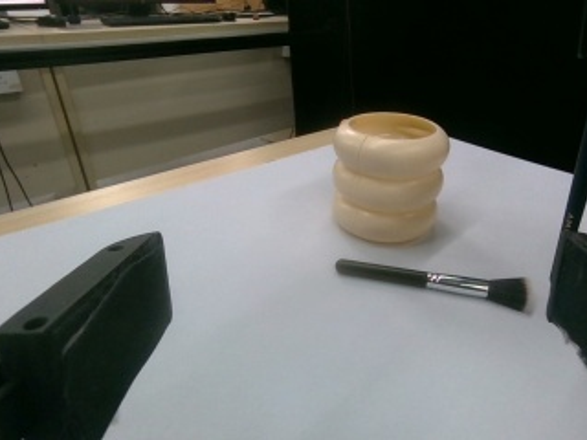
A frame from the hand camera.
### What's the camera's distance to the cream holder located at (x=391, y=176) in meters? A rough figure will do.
It's about 0.33 meters away.

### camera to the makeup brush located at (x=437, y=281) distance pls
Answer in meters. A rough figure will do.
The makeup brush located at (x=437, y=281) sits about 0.30 meters away.

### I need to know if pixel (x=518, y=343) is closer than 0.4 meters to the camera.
yes

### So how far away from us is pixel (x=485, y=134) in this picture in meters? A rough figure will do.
It's 1.08 meters away.

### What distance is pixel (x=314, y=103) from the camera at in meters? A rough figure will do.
Roughly 1.50 meters from the viewpoint.

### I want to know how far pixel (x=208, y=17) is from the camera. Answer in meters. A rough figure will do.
It's about 1.63 meters away.

